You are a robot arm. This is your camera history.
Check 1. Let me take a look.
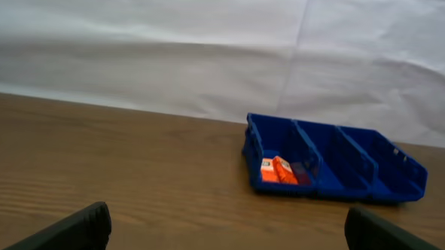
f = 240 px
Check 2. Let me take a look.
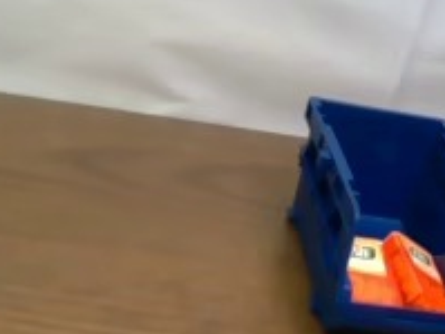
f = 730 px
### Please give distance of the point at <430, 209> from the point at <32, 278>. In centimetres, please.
The estimated distance from the point at <32, 278> to the point at <430, 209> is 26.2 centimetres.

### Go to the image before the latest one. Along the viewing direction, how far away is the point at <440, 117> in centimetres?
Relative to the camera, the point at <440, 117> sits at a depth of 67.4 centimetres.

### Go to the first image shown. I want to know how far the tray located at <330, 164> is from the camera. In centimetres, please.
The camera sees the tray located at <330, 164> at a depth of 51.1 centimetres.

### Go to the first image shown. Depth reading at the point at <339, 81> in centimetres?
The camera depth at the point at <339, 81> is 60.6 centimetres.

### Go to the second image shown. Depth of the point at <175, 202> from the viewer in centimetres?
The point at <175, 202> appears at a camera distance of 49.9 centimetres.

